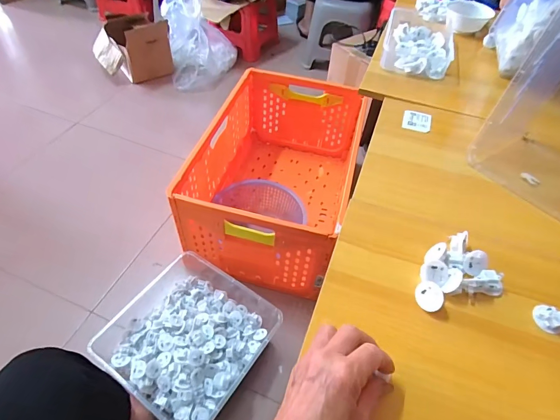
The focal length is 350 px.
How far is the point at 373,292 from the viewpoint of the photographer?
1.387 feet

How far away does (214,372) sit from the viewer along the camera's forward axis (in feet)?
2.378

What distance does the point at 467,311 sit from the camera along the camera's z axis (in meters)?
0.414

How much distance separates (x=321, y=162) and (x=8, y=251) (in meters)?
1.104

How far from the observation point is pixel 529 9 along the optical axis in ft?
2.268

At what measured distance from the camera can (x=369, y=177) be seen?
547 mm

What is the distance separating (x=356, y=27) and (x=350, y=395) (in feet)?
5.460

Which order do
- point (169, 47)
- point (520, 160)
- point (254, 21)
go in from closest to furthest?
point (520, 160) < point (169, 47) < point (254, 21)

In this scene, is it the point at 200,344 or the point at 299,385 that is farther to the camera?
the point at 200,344

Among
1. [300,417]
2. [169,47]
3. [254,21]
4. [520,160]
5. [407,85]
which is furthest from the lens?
[254,21]

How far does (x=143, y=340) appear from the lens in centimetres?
78.1

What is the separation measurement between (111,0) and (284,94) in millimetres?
1401

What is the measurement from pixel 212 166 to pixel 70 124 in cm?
67.8

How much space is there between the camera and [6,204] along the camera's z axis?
1.162 m

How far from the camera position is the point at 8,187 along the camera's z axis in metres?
1.171

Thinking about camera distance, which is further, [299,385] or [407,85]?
[407,85]

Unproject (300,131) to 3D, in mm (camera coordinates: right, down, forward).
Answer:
(74, -287, 1301)

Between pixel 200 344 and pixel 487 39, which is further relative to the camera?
pixel 487 39

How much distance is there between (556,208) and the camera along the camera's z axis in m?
0.519

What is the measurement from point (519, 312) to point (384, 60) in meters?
0.583

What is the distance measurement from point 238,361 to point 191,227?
0.322m

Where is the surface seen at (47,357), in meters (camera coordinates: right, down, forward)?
(-0.266, 0.169, 0.406)

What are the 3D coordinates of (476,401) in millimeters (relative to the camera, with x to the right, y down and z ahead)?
(196, 191, 353)
